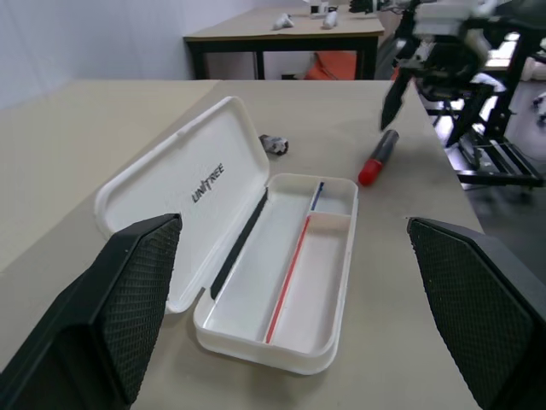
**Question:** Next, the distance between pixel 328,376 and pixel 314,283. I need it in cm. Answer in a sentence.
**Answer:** From pixel 328,376 to pixel 314,283 it is 6.7 centimeters.

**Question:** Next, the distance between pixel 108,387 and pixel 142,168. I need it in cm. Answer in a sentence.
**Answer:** From pixel 108,387 to pixel 142,168 it is 16.8 centimeters.

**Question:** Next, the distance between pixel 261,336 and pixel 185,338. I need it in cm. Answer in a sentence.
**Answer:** From pixel 261,336 to pixel 185,338 it is 5.0 centimeters.

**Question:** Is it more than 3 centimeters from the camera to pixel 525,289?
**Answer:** Yes.

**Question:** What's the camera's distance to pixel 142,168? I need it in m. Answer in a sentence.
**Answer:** Looking through the camera, pixel 142,168 is about 0.212 meters away.

